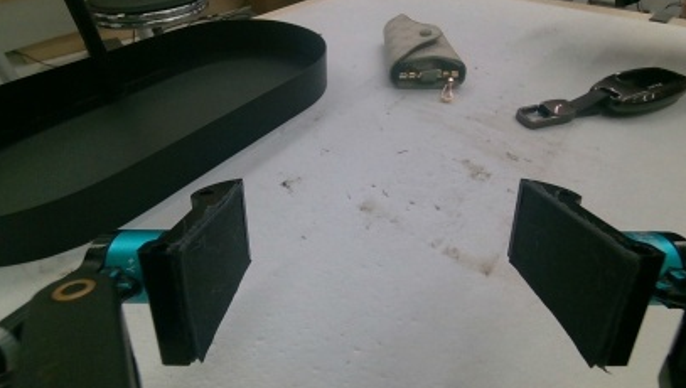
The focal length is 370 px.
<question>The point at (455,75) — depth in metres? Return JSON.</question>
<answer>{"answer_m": 0.299}</answer>
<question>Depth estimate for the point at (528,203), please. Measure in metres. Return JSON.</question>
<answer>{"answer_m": 0.098}</answer>
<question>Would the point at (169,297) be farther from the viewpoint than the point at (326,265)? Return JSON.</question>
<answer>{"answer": false}</answer>
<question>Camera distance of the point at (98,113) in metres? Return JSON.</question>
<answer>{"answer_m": 0.278}</answer>
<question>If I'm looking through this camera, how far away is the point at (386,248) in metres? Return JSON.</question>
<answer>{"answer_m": 0.177}</answer>
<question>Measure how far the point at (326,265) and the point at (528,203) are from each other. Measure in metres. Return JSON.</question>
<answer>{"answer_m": 0.097}</answer>
